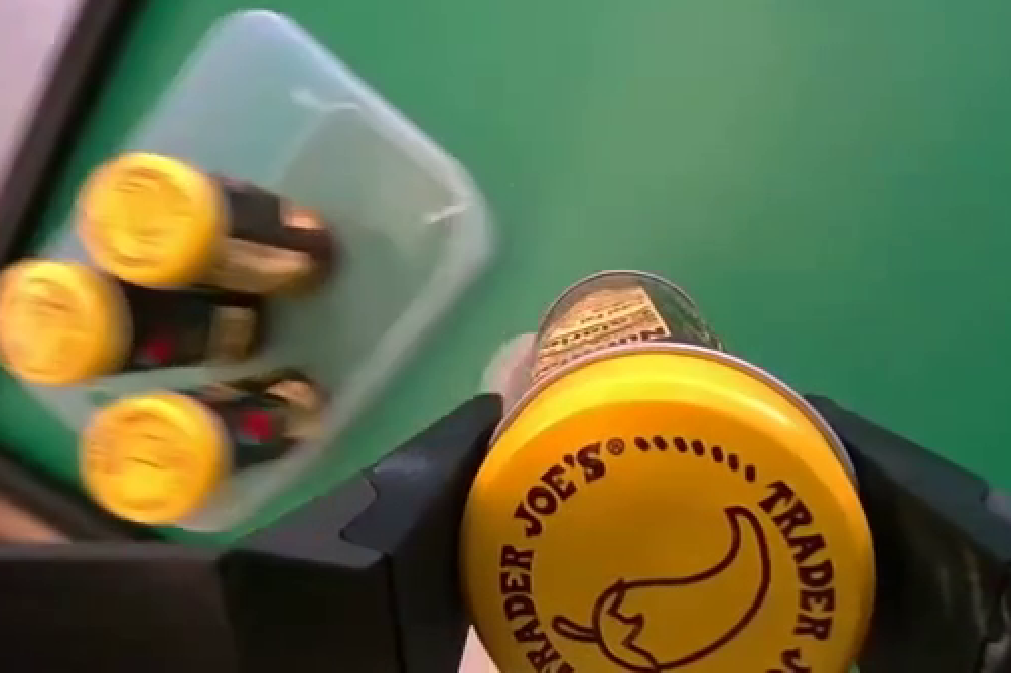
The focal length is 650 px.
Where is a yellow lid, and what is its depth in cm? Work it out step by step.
Pixel: (671, 549)
Opposite edges: (466, 511), (862, 511)
Size in pixels = 862 − 466 = 396 px
Physical size ≈ 4.4 cm
Distance = focal length × physical size / size in pixels = 650 × 4.4 / 396 = 7.2 cm
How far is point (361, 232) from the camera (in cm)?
34.7
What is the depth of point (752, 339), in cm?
32.4
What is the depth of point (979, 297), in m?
0.312
